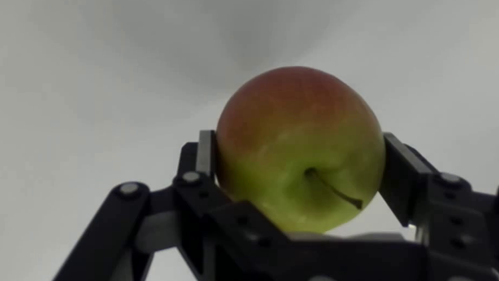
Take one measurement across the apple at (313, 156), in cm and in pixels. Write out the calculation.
True span ~ 6.8 cm
Opposite edges: (227, 102), (374, 195)
Span in the image = sqrt((374 - 227)**2 + (195 - 102)**2) = 174 px
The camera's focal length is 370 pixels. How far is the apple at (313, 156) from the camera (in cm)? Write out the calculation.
Distance = focal length * true span / span in the image = 370 * 6.8 / 174 = 14.5 cm
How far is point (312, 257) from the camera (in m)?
0.081
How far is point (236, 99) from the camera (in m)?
0.151
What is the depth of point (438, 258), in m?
0.077
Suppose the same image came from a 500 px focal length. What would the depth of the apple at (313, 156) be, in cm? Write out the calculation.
Distance = focal length * true span / span in the image = 500 * 6.8 / 174 = 19.5 cm
